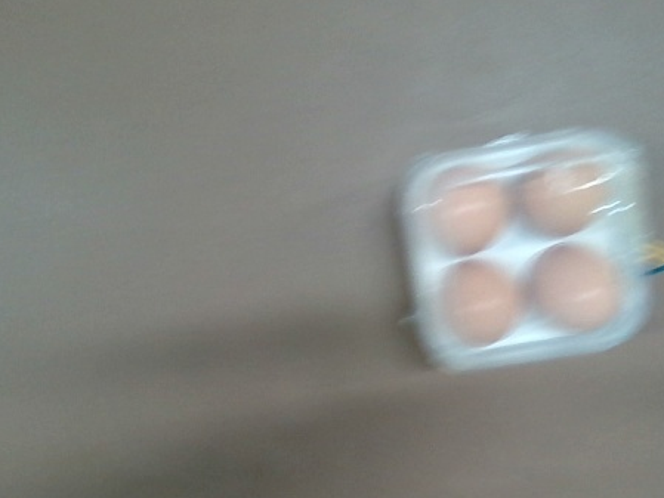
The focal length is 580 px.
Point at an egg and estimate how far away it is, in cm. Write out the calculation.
Location: (574, 284)
Edges: (531, 287), (620, 287)
Apparent span = 620 - 531 = 89 px
Real span ≈ 3.9 cm
Depth = focal length * real span / apparent span = 580 * 3.9 / 89 = 25.4 cm
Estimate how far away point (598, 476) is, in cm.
32.6
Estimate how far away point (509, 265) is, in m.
0.275
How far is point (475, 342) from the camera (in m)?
0.281
